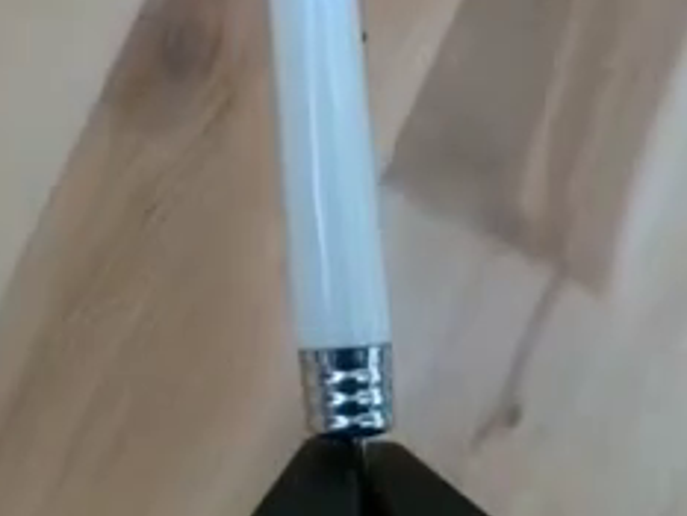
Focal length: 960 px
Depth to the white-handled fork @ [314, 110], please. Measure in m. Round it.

Approximately 0.10 m.

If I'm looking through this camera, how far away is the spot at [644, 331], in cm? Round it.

Approximately 16 cm.

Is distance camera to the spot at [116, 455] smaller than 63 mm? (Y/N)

N.

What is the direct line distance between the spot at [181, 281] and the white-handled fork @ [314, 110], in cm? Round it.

Approximately 5 cm.

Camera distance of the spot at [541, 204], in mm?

Approximately 153 mm.

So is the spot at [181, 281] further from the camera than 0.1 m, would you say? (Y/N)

Y.

